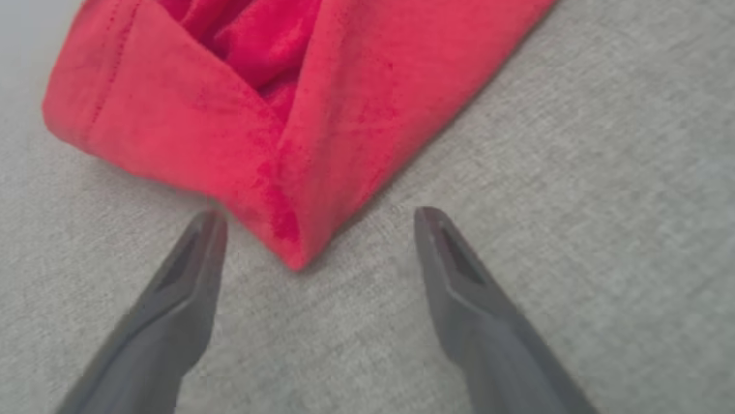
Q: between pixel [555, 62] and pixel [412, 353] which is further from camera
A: My answer is pixel [555, 62].
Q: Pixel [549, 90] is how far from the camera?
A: 5.1 inches from the camera.
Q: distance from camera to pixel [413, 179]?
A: 4.9 inches, roughly.
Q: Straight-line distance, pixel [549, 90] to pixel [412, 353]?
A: Straight line: 3.0 inches.
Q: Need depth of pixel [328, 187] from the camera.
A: Roughly 4.5 inches from the viewpoint.
